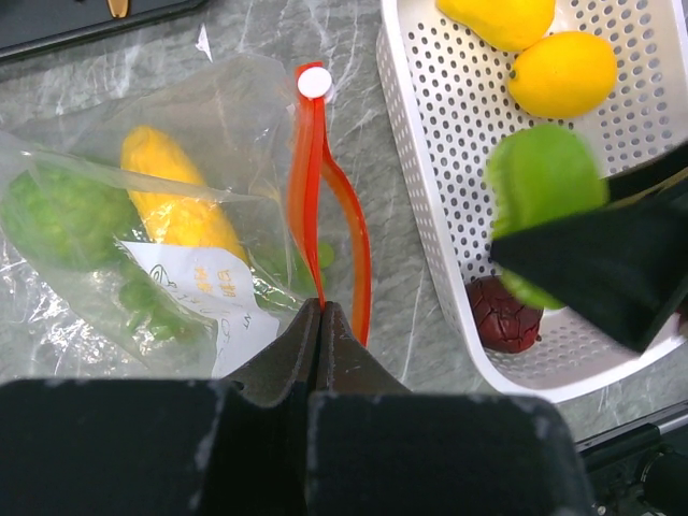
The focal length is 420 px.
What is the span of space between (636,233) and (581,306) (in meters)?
0.040

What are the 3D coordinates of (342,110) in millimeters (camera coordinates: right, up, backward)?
(0, 122, -342)

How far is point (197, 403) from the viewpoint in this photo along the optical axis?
1.30 inches

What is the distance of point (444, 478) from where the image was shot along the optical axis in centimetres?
2.9

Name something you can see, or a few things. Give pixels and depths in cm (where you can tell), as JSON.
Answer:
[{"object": "little white slider", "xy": [314, 83]}, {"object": "zipper", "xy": [312, 195]}, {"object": "yellow corn", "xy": [176, 199], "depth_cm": 26.6}]

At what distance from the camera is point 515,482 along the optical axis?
1.15 inches

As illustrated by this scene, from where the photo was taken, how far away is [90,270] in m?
0.299

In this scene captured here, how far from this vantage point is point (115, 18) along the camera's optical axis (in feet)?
0.955

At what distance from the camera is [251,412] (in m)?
0.042

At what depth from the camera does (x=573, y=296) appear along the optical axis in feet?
0.630

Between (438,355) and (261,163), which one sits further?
(438,355)

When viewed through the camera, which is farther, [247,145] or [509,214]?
[247,145]

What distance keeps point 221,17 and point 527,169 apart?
253 mm

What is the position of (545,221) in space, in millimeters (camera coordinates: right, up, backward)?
(98, 19, -202)

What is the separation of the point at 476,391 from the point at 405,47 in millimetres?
311

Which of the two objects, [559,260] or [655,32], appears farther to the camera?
[655,32]

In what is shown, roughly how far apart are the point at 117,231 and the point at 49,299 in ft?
0.232

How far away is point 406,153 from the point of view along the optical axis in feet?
1.034
